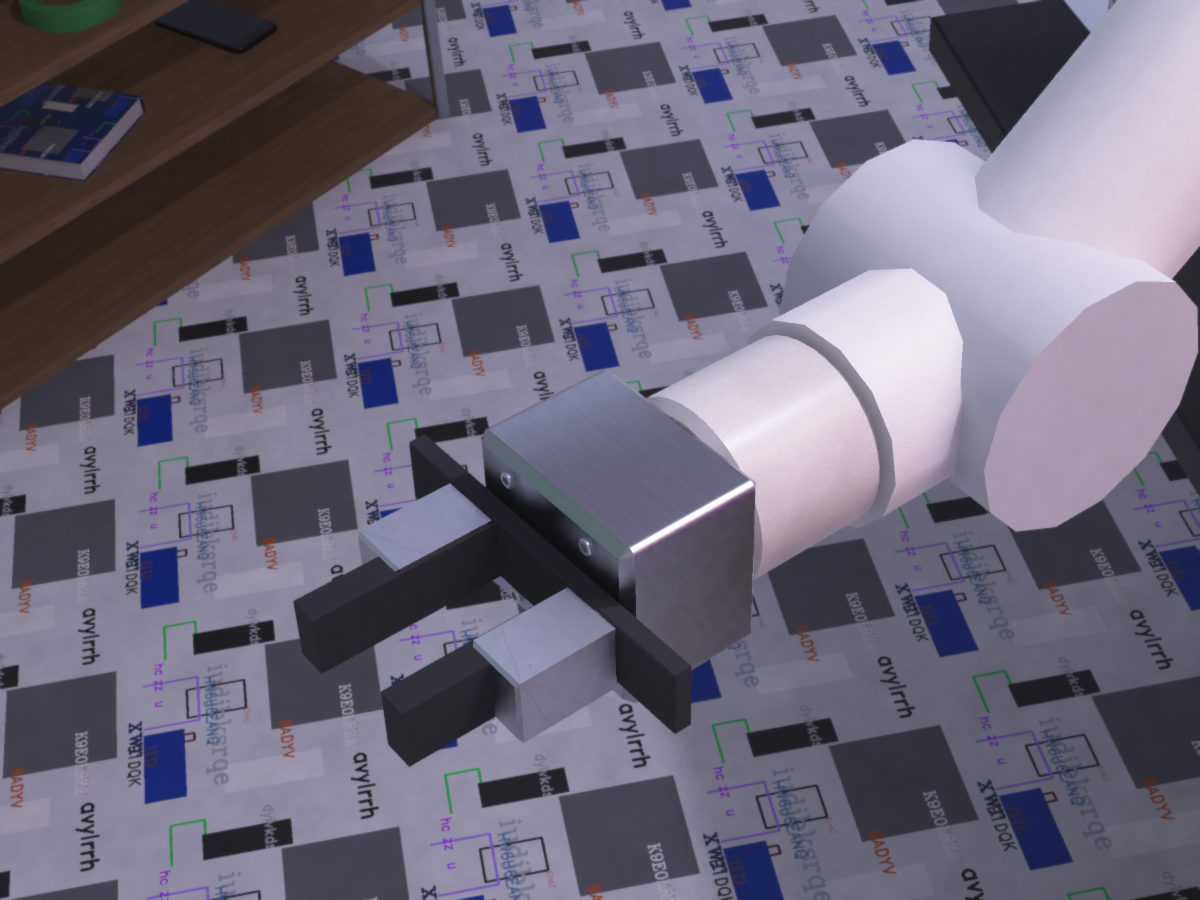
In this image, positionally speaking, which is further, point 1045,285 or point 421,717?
point 1045,285

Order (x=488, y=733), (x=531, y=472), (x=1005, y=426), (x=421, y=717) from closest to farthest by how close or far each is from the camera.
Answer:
(x=421, y=717) < (x=531, y=472) < (x=1005, y=426) < (x=488, y=733)

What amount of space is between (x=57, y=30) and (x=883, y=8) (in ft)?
3.664

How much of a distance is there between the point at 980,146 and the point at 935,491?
60.8cm

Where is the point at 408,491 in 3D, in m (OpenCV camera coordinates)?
(-0.192, 0.042, 2.004)

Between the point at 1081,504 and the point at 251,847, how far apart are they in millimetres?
1212

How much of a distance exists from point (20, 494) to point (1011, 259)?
1.635 metres

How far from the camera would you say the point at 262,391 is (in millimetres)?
2135

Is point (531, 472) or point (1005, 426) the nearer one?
point (531, 472)

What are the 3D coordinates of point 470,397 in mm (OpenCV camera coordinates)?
(-137, -55, 2106)

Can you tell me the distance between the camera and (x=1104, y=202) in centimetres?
56.8

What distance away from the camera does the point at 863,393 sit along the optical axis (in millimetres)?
551

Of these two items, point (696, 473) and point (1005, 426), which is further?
point (1005, 426)

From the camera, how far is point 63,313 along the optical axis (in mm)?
2235

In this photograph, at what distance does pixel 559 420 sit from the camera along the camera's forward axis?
0.537 metres

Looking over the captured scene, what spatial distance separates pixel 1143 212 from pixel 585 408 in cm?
17.1

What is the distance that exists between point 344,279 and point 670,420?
1776 mm

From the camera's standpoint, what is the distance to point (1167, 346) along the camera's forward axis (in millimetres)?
585

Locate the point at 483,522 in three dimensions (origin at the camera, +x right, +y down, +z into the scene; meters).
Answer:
(-0.031, 0.019, 0.533)

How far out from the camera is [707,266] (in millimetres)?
2250

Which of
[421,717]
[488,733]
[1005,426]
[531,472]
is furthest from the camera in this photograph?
[488,733]

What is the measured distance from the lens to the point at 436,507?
1.764 ft

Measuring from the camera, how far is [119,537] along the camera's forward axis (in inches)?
77.96
